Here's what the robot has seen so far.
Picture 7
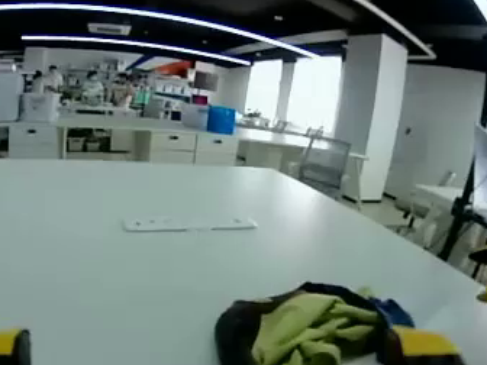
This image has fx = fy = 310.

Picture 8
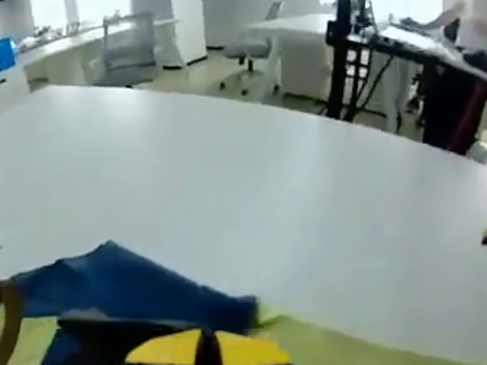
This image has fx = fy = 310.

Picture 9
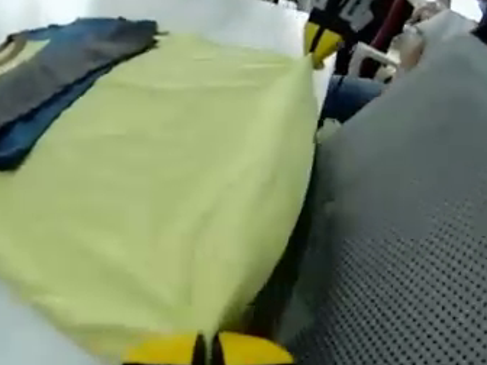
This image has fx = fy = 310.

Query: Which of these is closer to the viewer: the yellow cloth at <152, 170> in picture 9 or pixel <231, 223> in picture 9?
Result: pixel <231, 223> in picture 9
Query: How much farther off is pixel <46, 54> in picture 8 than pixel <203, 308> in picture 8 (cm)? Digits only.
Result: 185
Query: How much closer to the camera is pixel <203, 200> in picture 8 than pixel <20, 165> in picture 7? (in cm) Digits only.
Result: 50
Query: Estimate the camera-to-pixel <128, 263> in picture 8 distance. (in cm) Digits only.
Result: 23
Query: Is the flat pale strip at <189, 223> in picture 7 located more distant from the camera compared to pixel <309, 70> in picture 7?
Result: No.
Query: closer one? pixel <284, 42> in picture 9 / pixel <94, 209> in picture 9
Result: pixel <94, 209> in picture 9
